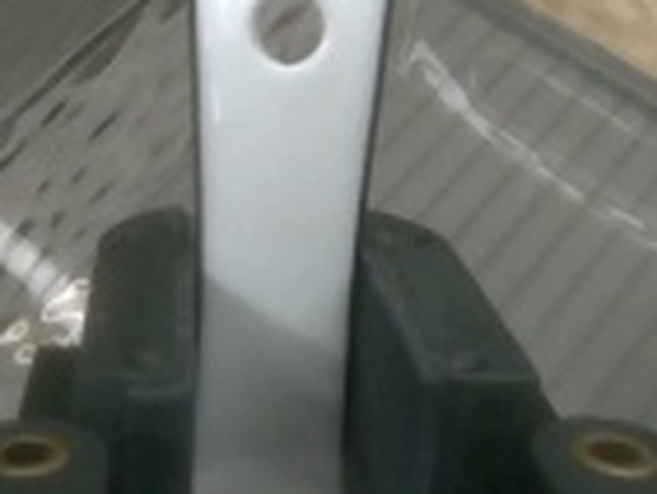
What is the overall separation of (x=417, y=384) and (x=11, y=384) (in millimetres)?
188

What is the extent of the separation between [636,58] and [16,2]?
0.173 metres

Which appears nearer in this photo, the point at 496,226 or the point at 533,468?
the point at 533,468

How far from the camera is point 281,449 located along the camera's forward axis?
3.46 inches

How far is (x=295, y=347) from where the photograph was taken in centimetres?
8.7

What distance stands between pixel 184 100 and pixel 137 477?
193 mm

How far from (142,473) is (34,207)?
0.161 m

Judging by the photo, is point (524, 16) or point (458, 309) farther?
point (524, 16)

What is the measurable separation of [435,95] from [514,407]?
0.224 metres

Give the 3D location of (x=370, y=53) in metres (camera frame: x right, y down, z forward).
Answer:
(0.003, -0.016, 0.086)

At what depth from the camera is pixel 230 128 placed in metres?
0.084

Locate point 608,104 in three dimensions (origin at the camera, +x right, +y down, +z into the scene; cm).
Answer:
(7.6, -4.0, 29.6)

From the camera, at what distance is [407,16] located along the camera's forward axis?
11.96 inches

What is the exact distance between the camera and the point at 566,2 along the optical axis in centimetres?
30.2

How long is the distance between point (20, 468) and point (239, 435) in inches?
0.94

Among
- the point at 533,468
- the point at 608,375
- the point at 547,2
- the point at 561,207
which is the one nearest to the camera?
the point at 533,468

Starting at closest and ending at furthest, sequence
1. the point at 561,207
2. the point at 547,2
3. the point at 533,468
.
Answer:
1. the point at 533,468
2. the point at 561,207
3. the point at 547,2

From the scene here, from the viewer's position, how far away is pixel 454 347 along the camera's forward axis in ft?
0.257

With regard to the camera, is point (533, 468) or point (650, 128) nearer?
point (533, 468)

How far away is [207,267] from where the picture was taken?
0.085 m

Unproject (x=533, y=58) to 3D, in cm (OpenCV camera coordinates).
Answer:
(5.7, -5.4, 30.1)

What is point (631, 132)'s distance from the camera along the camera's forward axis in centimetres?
29.2

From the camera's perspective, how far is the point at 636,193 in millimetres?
284
